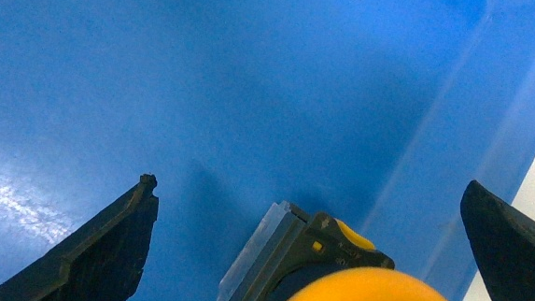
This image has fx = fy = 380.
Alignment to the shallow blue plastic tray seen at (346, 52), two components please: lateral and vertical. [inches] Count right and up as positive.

0.7, 0.7

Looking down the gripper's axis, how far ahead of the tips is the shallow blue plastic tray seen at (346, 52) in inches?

2.3

